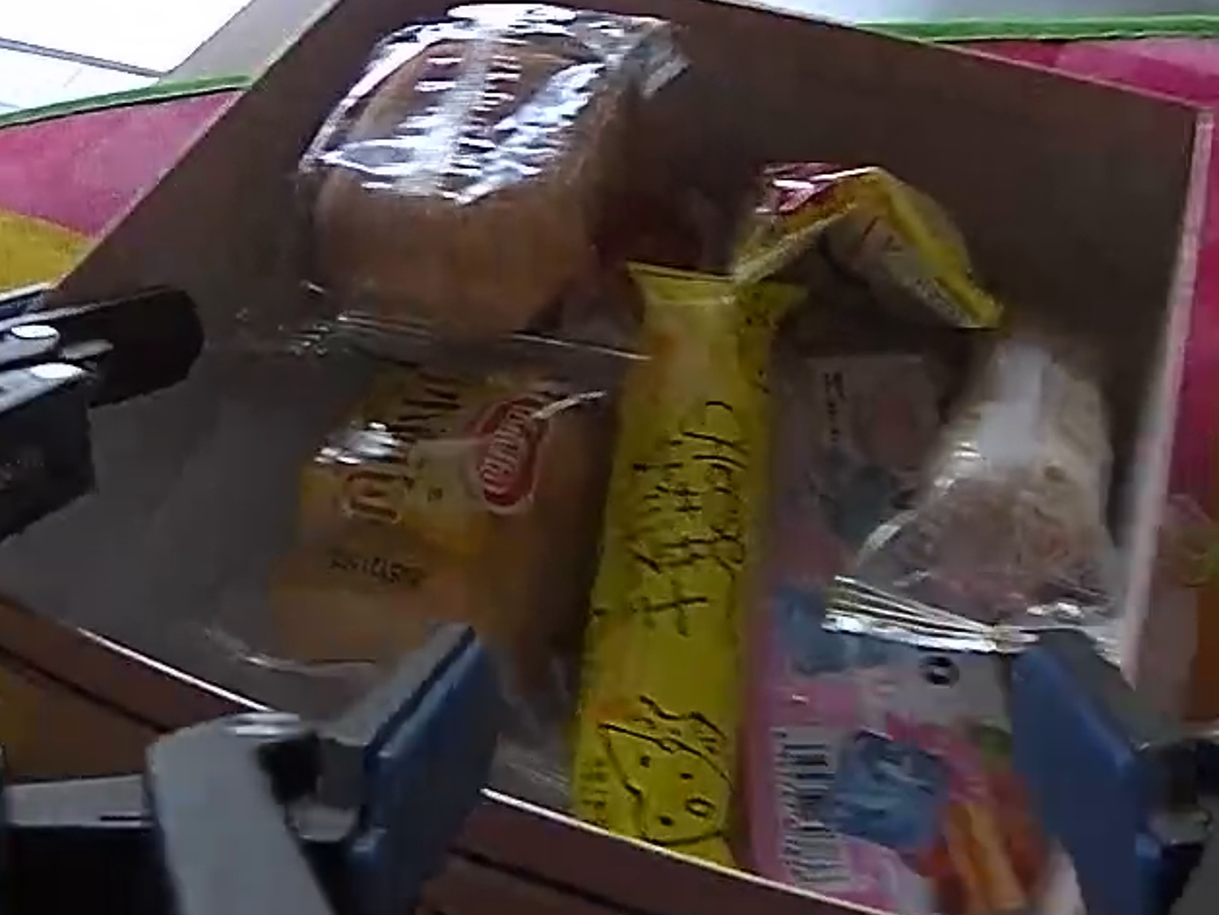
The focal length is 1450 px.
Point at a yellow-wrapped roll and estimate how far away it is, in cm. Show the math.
Position in the image: (685, 514)
Edge pixels: (599, 555), (755, 573)
Apparent size = sqrt((755 - 599)^2 + (573 - 555)^2) = 157 px
Physical size ≈ 2.7 cm
Depth = focal length * physical size / apparent size = 1450 * 2.7 / 157 = 24.9 cm
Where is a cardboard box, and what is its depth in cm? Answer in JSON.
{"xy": [70, 663], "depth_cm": 19.7}
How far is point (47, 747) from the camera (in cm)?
21.8
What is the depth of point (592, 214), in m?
0.283
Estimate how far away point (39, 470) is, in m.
0.189
